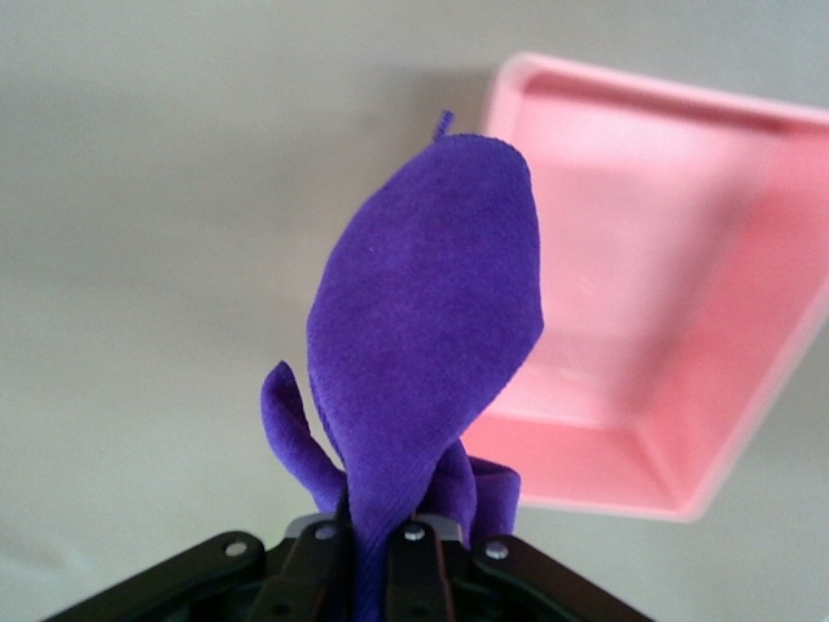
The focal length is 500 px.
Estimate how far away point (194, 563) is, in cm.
10.5
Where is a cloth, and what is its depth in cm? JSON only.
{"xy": [424, 320], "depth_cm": 13.5}
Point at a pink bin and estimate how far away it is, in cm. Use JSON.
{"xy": [683, 195], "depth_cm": 39.4}
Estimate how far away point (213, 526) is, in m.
0.573
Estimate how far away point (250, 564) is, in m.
0.109
